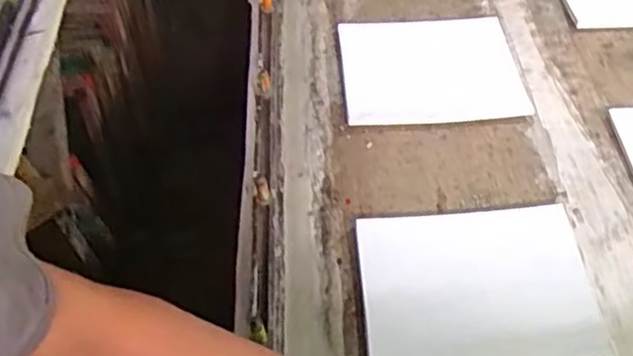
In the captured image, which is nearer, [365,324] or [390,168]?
[365,324]

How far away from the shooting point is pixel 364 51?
39.25 inches

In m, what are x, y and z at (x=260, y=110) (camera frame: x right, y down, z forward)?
(-0.071, -0.094, 0.904)

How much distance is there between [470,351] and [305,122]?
1.266ft

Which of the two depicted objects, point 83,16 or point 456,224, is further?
point 83,16

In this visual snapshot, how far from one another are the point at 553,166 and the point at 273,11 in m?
0.477

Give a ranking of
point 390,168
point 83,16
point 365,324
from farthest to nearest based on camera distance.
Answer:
point 83,16 → point 390,168 → point 365,324

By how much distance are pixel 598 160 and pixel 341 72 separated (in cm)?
39.5

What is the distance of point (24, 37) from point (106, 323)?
677mm

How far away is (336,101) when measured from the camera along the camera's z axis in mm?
950

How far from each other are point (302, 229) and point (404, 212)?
5.11 inches

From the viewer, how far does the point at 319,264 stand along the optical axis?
80.1cm

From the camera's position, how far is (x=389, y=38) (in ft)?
3.317

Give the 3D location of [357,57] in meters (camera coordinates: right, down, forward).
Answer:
(0.066, -0.185, 0.988)

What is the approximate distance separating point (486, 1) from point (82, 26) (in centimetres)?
90.8

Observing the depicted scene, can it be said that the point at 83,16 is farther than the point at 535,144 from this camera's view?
Yes

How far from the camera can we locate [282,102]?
947mm

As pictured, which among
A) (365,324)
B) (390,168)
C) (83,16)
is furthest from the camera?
(83,16)

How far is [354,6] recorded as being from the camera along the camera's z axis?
1024 mm

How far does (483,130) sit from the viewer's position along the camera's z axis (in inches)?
35.22

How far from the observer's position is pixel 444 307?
2.440 feet

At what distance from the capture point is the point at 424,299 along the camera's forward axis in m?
0.752

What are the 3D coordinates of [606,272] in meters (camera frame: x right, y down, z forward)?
(0.357, 0.116, 0.764)
